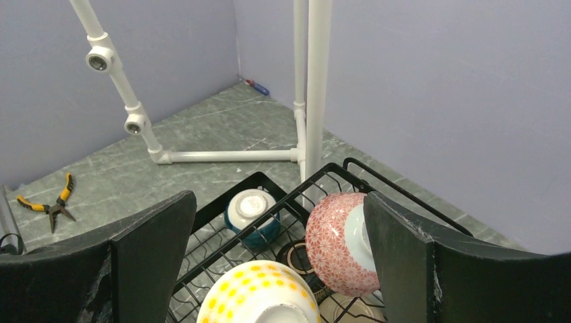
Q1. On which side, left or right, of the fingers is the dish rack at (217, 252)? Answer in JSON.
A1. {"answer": "left"}

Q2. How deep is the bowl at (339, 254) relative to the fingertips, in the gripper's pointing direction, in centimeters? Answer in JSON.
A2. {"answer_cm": 3.2}

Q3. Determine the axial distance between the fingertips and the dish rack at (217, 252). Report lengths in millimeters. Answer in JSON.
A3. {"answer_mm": 41}

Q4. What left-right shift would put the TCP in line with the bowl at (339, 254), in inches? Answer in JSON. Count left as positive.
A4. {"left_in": -2.1}

